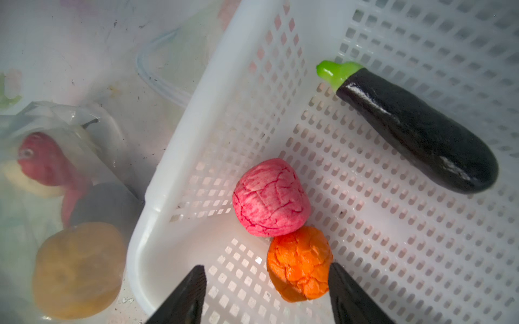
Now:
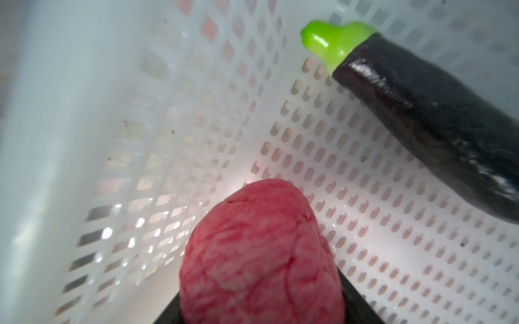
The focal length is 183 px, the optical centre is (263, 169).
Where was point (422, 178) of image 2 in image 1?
[404, 168]
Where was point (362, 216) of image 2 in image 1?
[359, 194]
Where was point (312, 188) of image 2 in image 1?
[322, 171]
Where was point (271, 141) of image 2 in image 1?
[293, 137]
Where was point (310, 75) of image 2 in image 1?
[322, 94]
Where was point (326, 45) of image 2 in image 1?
[332, 75]
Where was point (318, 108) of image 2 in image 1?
[327, 116]
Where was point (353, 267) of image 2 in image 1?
[353, 234]
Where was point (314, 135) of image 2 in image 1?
[323, 134]
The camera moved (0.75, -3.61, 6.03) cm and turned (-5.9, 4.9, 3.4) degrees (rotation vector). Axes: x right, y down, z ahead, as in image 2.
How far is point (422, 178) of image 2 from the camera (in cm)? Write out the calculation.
In image 1: (404, 168)
Lens distortion: small
Without the rotation = (404, 168) rotated by (5.9, -4.9, -3.4) degrees = (381, 142)
Shift in x = 381 - 422 = -41 px
Pixels from centre = 381 - 263 = 118 px
Depth = (focal length * move right - pixels from centre * move ahead) / shift = (183 * 0.75 - 118 * 6.03) / (-41) = (137.25 - 711.54) / (-41) = -574.29 / (-41) = 14.0 cm
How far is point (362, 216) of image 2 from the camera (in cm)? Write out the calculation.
In image 1: (359, 194)
Lens distortion: small
Without the rotation = (359, 194) rotated by (5.9, -4.9, -3.4) degrees = (340, 169)
Shift in y = 169 - 216 = -47 px
Pixels from centre = 169 - 169 = 0 px
Depth = (focal length * move down - pixels from centre * move ahead) / shift = (183 * (-3.61) - 0 * 6.03) / (-47) = (-660.63 - 0) / (-47) = -660.63 / (-47) = 14.1 cm
